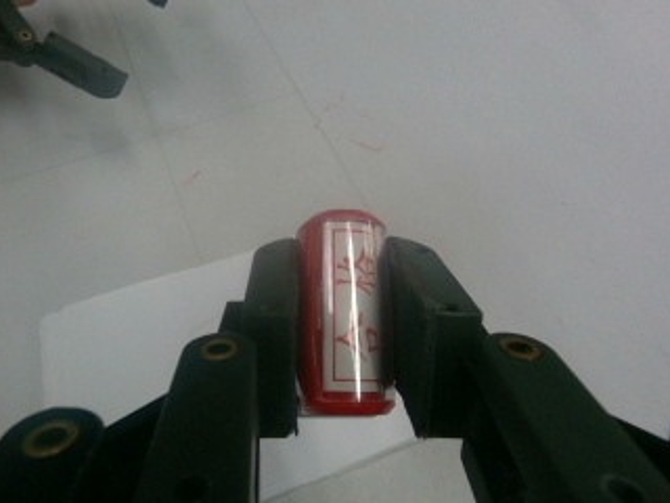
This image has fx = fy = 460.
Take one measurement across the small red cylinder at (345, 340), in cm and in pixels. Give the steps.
Actual span ≈ 4.6 cm
Opposite edges: (345, 210), (345, 413)
Span in pixels = 413 − 210 = 203 px
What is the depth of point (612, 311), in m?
0.212
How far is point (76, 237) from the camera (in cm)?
23.6
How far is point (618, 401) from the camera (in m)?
0.192
